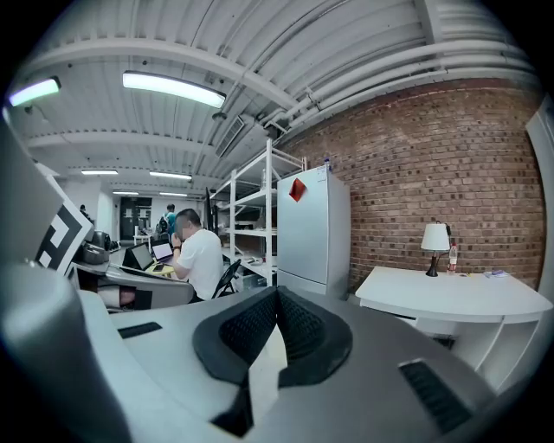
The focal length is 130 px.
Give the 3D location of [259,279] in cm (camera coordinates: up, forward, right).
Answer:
(-75.9, 160.0, -25.2)

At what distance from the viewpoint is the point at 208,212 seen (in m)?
1.82

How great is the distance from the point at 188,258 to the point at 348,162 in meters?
1.73

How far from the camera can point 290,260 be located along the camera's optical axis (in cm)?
105.8

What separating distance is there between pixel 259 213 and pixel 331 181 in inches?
69.36

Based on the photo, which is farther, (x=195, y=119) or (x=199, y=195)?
(x=199, y=195)

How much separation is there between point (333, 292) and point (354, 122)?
1.76m

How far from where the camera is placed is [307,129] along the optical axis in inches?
64.93

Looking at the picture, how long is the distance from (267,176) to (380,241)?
4.060 feet

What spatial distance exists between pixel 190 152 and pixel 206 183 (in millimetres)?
1900

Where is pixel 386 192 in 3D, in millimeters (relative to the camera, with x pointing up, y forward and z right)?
(265, 984, 986)

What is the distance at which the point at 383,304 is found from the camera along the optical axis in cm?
47.7

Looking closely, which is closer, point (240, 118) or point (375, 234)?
point (375, 234)

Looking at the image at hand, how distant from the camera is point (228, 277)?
0.94m

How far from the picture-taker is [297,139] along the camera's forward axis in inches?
70.86

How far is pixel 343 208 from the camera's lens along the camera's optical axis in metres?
1.03

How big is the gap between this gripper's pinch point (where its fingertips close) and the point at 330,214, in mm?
823

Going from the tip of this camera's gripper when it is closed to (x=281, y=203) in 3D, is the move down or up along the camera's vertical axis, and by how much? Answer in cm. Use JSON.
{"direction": "up", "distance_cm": 21.0}

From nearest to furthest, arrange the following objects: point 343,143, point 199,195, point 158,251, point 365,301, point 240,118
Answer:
point 365,301
point 158,251
point 343,143
point 240,118
point 199,195

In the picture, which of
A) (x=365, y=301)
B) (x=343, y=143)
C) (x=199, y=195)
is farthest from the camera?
(x=199, y=195)

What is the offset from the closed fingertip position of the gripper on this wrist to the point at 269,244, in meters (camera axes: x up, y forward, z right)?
(-0.161, 1.093, -0.077)

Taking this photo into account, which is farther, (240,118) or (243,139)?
(243,139)

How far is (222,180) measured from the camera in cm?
427.6

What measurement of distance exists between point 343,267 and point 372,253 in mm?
341

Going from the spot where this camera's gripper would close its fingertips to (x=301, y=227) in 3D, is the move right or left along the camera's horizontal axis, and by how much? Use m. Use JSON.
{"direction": "right", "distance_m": 0.182}

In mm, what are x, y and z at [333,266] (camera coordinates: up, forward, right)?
(-328, 889, 403)

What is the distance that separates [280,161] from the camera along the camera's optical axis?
4.686ft
